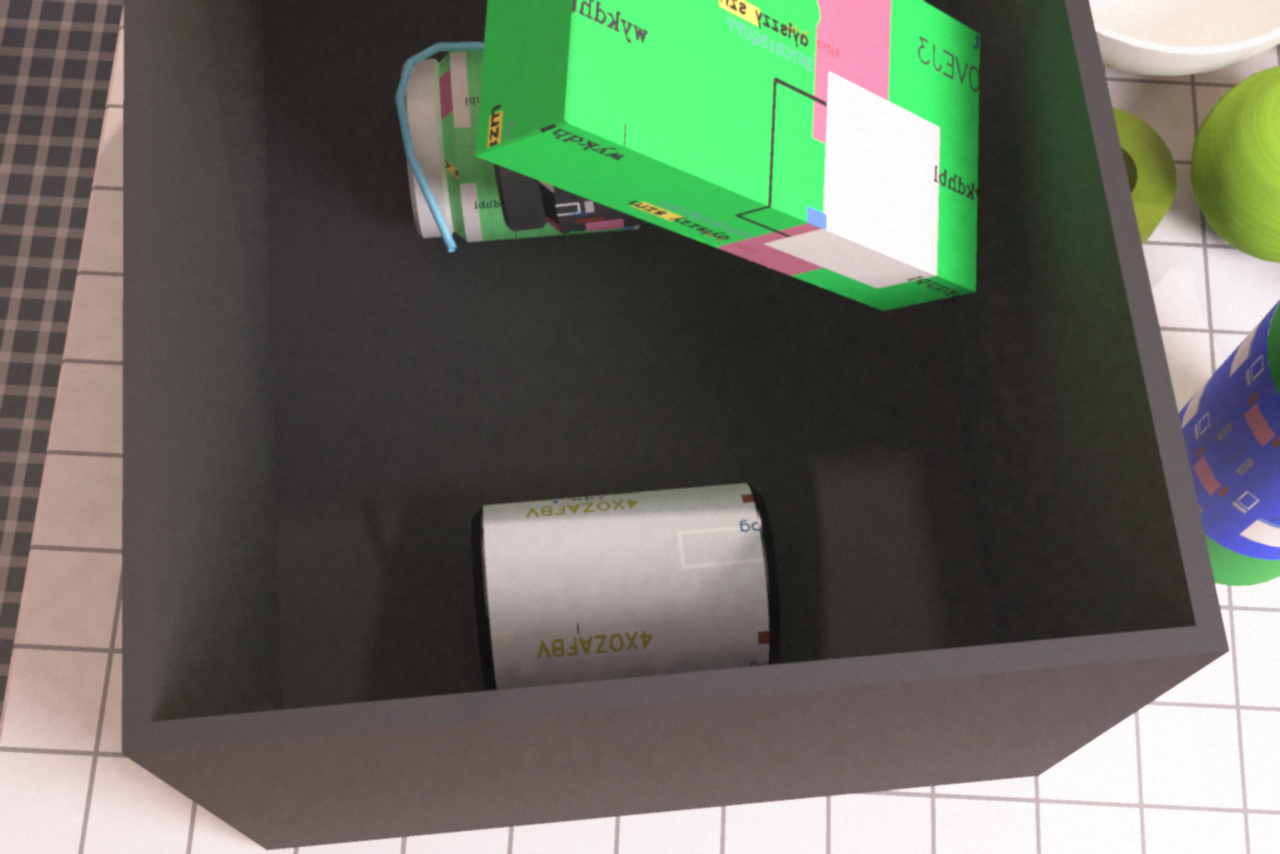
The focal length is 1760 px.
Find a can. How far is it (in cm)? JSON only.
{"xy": [624, 586], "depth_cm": 63.1}
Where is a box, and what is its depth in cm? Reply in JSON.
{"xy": [754, 129], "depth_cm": 50.9}
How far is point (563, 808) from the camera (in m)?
0.642
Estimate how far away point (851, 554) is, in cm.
71.3
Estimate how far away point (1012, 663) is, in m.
0.478
